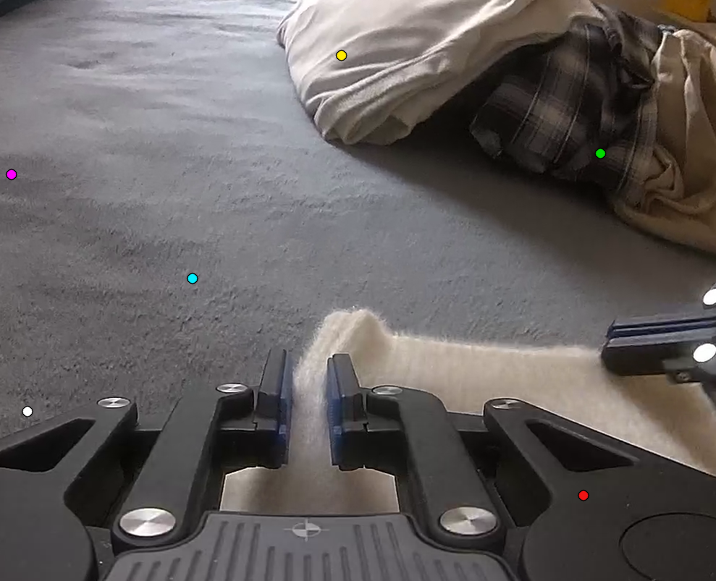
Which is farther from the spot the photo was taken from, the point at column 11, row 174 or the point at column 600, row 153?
the point at column 600, row 153
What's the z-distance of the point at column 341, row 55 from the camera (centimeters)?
about 39.2 centimetres
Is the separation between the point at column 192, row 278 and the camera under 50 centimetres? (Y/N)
Y
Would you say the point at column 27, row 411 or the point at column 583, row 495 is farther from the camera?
the point at column 27, row 411
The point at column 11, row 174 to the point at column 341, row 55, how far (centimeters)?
about 25.8 centimetres
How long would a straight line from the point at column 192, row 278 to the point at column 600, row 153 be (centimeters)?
about 30.4 centimetres
